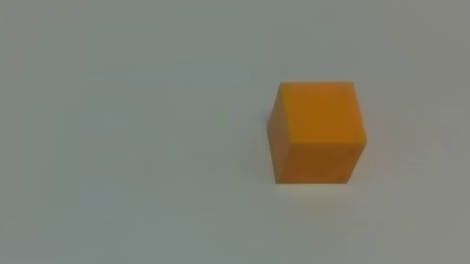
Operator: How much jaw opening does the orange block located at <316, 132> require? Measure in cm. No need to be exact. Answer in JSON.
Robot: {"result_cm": 5}
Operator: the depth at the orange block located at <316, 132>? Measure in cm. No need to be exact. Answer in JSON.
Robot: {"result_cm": 39}
